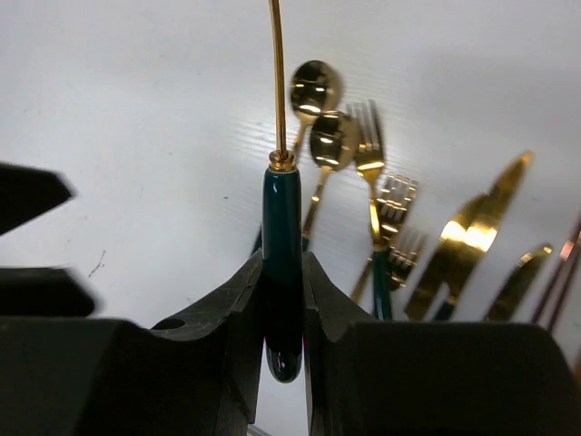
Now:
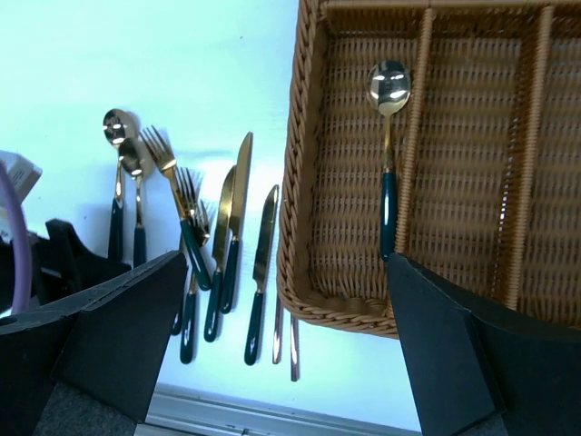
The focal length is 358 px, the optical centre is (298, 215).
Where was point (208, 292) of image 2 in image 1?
hidden
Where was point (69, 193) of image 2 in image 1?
[214, 158]
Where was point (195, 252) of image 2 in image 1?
[385, 299]
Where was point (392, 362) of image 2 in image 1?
out of view
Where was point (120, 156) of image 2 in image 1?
[308, 131]
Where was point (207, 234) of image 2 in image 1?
[402, 279]
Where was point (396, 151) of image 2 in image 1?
out of view
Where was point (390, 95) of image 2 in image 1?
out of view
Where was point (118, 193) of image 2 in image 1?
hidden
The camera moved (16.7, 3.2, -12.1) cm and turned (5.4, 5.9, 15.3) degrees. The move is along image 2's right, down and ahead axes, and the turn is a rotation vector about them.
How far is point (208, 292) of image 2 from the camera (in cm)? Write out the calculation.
Match in image 1: hidden, so can't triangulate
Estimated depth ~ 39.8 cm
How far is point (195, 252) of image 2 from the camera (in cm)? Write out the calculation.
Match in image 1: (385, 299)
Lens distortion: small
Corrected for the turn = (385, 299) rotated by (-5.4, -5.9, -15.3) degrees = (372, 311)
Disparity in x = 372 - 195 = 177 px
Pixels from centre = 372 - 298 = 74 px
Depth = (focal length * move right - pixels from centre * move ahead) / disparity = (358 * 16.7 - 74 * (-12.1)) / 177 = (5978.6 - (-895.4)) / 177 = 6874 / 177 = 38.8 cm
